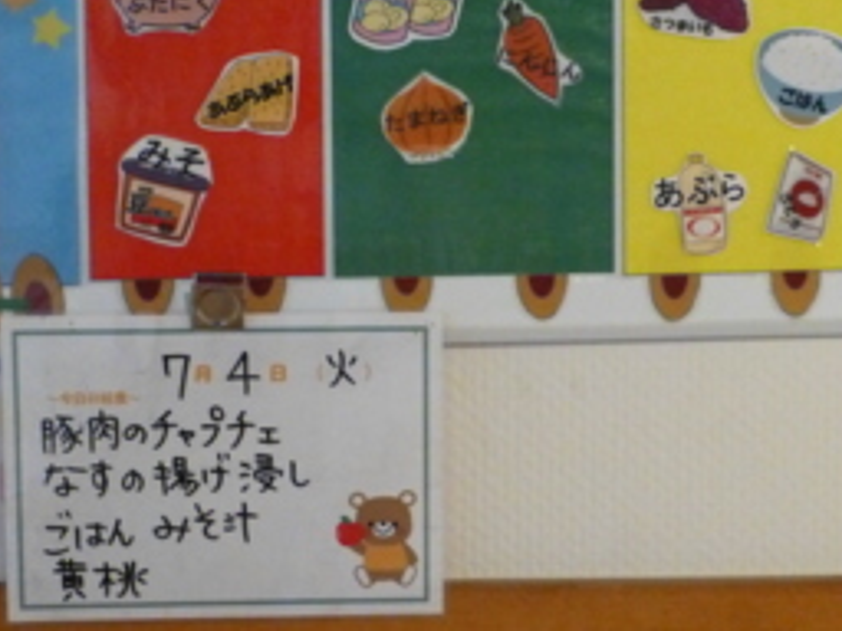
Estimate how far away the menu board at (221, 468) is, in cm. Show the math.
Endpoints: (4, 468), (440, 468)
Actual span ≈ 29.7 cm
Apparent span = 440 - 4 = 436 px
Focal length ≈ 1630 px
Distance from the camera = focal length × actual span / apparent span = 1630 × 29.7 / 436 = 111.0 cm
